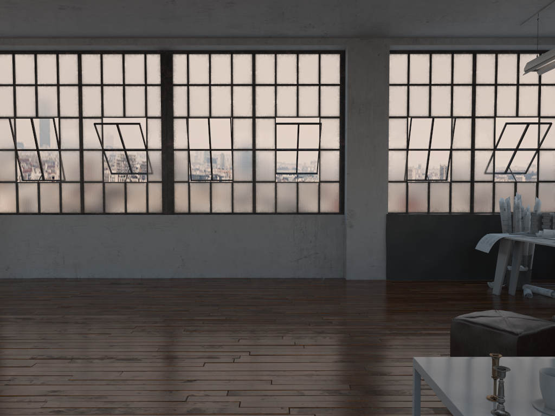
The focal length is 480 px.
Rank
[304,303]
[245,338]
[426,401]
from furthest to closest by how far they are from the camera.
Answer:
[304,303] → [245,338] → [426,401]

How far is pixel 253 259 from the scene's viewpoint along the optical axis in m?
6.75

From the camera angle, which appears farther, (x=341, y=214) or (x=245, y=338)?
(x=341, y=214)

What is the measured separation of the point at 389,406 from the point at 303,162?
4744 mm

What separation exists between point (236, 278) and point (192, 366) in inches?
140

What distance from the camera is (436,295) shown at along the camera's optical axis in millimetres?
5524

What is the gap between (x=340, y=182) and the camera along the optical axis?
6.75 metres

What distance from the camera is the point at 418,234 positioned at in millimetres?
6537

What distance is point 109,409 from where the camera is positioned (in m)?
2.54

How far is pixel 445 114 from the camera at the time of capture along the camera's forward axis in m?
6.74

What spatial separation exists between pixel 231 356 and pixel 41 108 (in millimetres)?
5135

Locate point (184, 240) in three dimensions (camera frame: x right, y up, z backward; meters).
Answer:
(-1.30, -0.27, -6.74)

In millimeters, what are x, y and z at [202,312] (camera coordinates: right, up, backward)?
(-736, -891, -4708)

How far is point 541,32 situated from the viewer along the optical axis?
6230 mm

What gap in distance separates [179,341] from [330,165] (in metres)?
3.80

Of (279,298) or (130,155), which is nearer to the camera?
(279,298)

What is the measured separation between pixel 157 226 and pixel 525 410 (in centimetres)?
580

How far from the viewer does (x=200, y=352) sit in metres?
3.48

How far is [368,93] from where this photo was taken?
6.47 m

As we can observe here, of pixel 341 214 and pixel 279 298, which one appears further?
pixel 341 214

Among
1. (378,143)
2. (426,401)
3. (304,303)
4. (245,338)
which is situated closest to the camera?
(426,401)

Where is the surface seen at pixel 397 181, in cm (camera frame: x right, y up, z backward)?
(169, 56, -677)

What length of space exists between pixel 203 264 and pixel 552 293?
4343 mm
